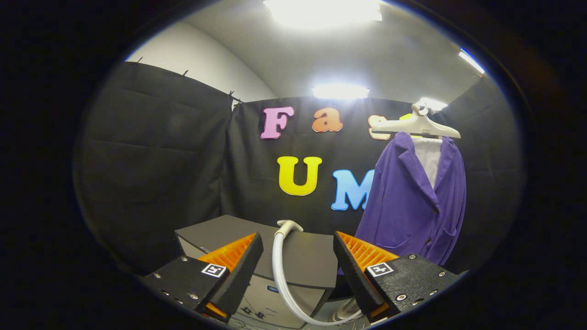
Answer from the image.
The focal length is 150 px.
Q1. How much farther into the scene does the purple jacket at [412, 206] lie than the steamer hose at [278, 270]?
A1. Estimated 8.6 centimeters.

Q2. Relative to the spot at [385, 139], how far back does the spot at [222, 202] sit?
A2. 14.3 centimeters, approximately.

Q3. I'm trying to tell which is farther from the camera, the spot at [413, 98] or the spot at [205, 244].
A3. The spot at [413, 98].

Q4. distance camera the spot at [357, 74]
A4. Somewhere near 185.2 centimeters.

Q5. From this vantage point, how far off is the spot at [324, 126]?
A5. About 104.5 centimeters from the camera.

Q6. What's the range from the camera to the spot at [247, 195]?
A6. The spot at [247, 195] sits about 104.3 centimeters away.

